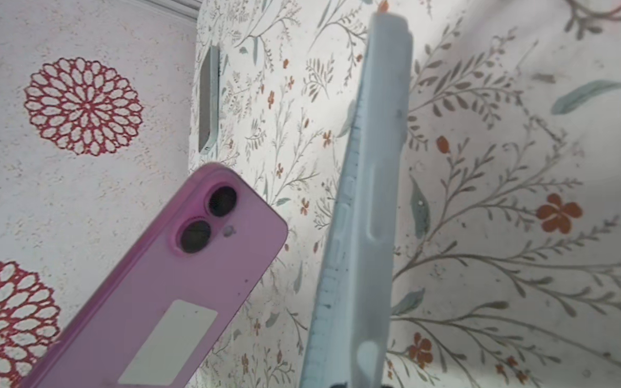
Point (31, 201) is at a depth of 66.3cm.
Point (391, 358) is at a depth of 18.0cm.
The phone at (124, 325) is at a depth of 15.7cm.
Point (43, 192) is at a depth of 67.2cm.
